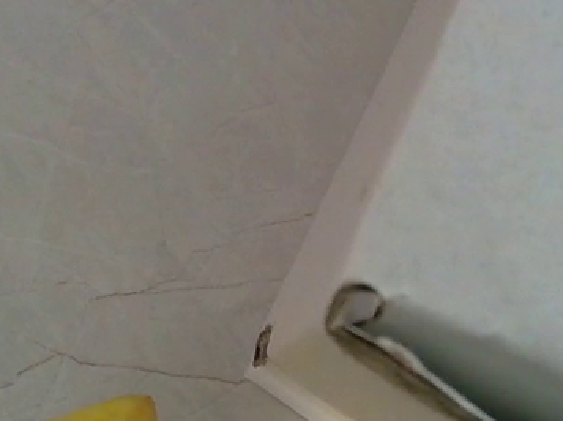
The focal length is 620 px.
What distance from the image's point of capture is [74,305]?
6.17 inches

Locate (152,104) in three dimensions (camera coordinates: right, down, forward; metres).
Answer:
(-0.036, -0.030, 0.173)

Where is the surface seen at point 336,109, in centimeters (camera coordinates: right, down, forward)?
(1.6, -3.0, 18.1)

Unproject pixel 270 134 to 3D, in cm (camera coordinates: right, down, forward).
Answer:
(-0.3, -2.2, 17.6)

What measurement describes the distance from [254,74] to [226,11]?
22 millimetres

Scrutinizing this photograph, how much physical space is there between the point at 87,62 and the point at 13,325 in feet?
0.242

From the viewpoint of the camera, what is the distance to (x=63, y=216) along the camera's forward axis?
16.2 centimetres

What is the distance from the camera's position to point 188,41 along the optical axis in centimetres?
18.0

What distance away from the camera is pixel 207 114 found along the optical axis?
0.175m

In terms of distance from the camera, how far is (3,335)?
0.153 metres

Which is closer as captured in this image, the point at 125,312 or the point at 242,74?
the point at 125,312

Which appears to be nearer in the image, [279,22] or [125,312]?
[125,312]

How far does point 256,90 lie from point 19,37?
0.068m

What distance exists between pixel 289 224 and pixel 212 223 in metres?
0.021

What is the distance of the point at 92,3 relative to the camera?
7.03 inches

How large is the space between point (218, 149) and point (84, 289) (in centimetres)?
5.1

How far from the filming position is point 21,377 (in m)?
0.151

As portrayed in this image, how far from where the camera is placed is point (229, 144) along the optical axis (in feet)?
0.569

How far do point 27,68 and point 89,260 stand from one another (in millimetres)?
57

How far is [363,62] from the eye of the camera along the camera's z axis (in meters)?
0.186
